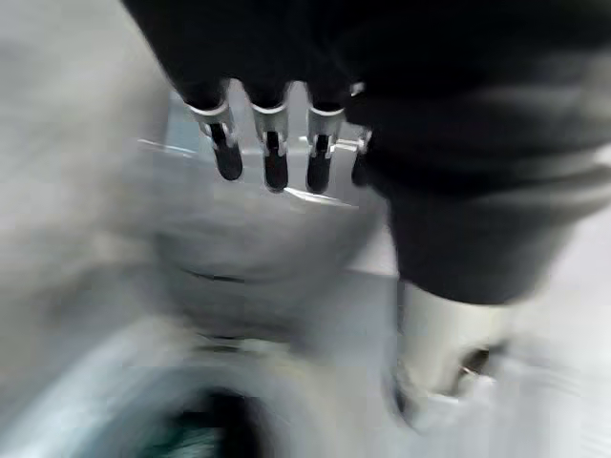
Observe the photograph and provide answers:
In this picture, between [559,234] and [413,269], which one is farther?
[413,269]

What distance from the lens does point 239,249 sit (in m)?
0.377

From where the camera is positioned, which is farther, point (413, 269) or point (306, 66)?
point (413, 269)

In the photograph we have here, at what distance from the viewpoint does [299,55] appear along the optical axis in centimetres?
6.2

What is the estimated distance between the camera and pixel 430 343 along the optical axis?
0.099 meters

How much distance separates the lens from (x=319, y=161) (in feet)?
0.517

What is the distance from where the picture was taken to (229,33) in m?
0.061

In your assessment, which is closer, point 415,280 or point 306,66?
point 306,66

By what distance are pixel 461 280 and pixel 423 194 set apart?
2.8 cm

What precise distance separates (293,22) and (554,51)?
0.055 metres

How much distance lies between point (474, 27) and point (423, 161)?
31mm

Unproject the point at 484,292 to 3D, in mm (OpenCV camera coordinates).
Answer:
(45, 12, 77)

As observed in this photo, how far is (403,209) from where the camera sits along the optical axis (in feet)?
0.235

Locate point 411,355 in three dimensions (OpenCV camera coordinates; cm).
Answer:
(3.6, 3.9, 10.7)

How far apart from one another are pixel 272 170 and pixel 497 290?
12.2cm

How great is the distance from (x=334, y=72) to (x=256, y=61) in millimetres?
18

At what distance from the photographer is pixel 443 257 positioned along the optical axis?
0.075 meters

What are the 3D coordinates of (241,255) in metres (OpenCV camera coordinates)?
(-0.089, 0.011, 0.377)

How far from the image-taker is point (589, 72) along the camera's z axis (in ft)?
0.209

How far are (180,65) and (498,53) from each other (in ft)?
0.234

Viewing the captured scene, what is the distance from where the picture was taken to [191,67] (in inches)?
2.77
